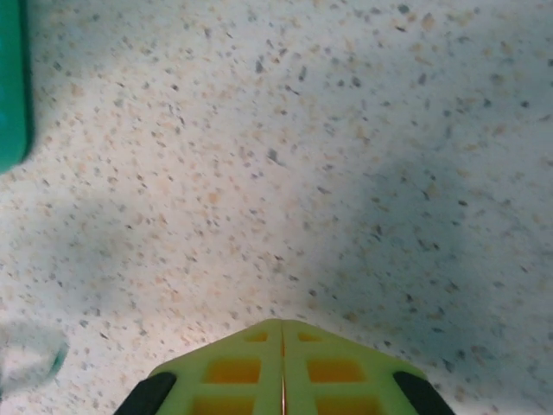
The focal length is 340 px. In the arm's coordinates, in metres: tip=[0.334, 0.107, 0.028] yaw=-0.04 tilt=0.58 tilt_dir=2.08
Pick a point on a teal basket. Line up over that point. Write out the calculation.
Teal basket: pixel (15, 108)
Spot straight below the gripper: (302, 317)
Gap right in the picture: about -0.122 m
Gap up in the picture: about 0.081 m
Picture right, in the arm's axes = (cos(yaw), sin(yaw)) = (cos(-0.04), sin(-0.04)) = (0.999, -0.040)
Picture up, in the arm's axes = (-sin(yaw), cos(yaw)) = (0.040, 0.999)
Move = gap right * picture right + gap up * picture up = -0.122 * (0.999, -0.040) + 0.081 * (0.040, 0.999) = (-0.119, 0.086) m
New position = tip + move = (0.334, 0.107) + (-0.119, 0.086) = (0.215, 0.193) m
Length of the move = sqrt((-0.119)^2 + 0.086^2) = 0.147 m
Lined up already (within 0.02 m)? 0.147 >= 0.02, so no
